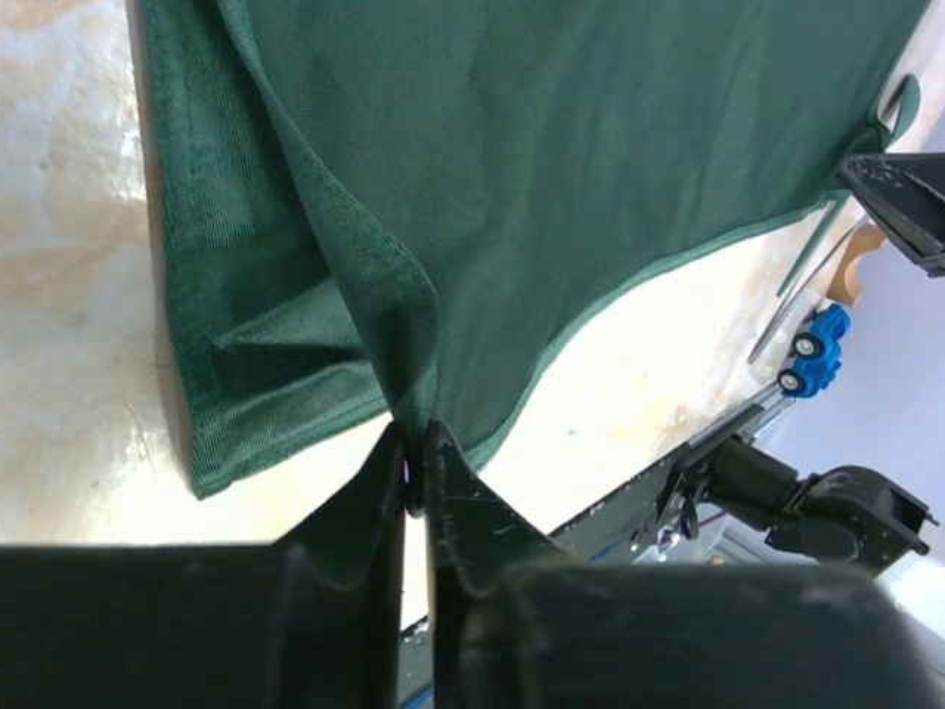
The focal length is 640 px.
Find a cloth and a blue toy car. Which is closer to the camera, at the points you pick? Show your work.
Cloth: pixel (446, 163), depth ≈ 16.4 cm
Blue toy car: pixel (808, 372), depth ≈ 62.7 cm
Compare the depths: 16.4 < 62.7
Closer to the camera: cloth
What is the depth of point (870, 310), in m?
0.728
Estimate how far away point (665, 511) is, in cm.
51.5
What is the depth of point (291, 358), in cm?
15.4
